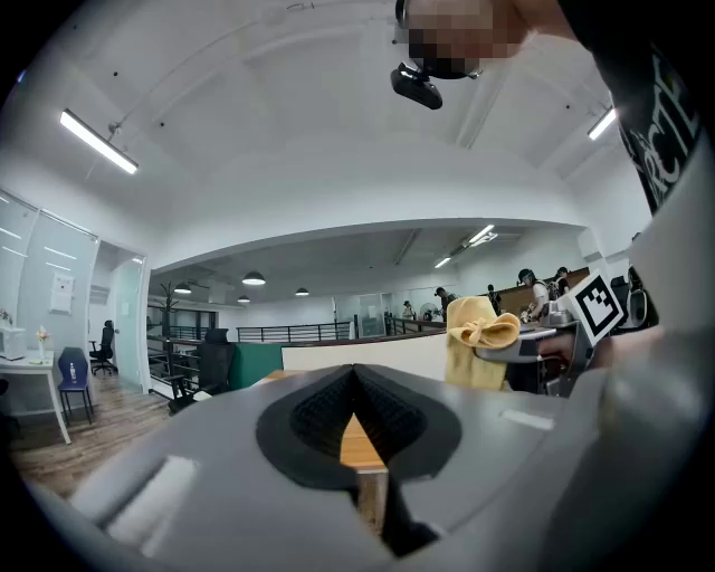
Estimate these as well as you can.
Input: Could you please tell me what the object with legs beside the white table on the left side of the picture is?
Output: A blue chair
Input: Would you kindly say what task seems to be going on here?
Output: Someone seems to be using a gripper to handle a yellow cloth, though the exact task isn't clear.
Input: camera distance: the spot at (382, 162) less than the spot at (242, 313)?
Output: Yes
Input: Check whether the spot at (420, 384) lies at a greater depth than the spot at (251, 368).
Output: No
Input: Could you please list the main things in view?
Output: In view are black gripper jaws, a yellow cloth, a black-and-white square marker, several people, chairs, a white table, railings and ceiling lights.
Input: the depth at the spot at (333, 384)?
Output: ~8.4 centimetres
Input: How do the point seen at (480, 341) and the spot at (375, 378) compare, which is closer to the camera?
Output: The spot at (375, 378)
